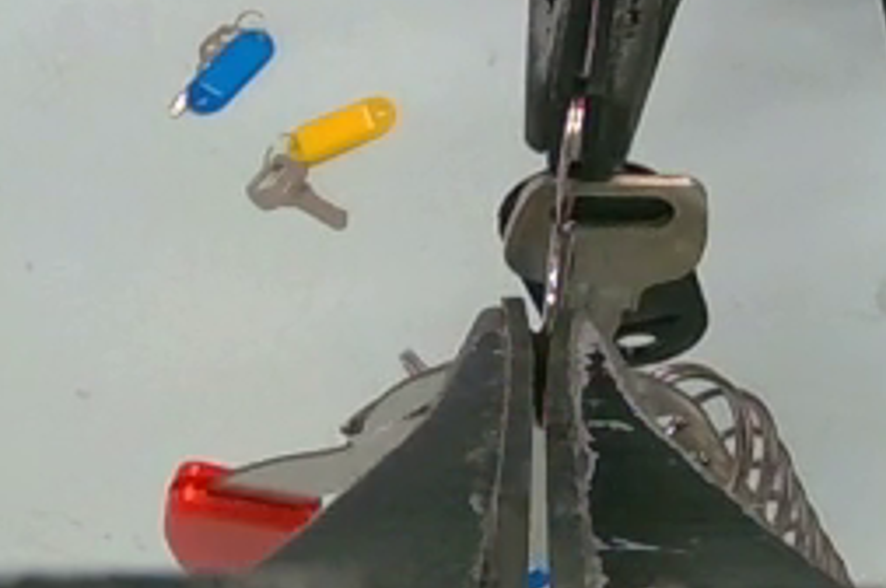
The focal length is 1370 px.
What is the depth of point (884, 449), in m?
0.437
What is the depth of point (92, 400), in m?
0.529
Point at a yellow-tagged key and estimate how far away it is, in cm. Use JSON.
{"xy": [327, 145], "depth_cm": 57.5}
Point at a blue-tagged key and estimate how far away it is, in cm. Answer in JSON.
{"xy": [232, 71], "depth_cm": 61.8}
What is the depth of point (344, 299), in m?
0.527
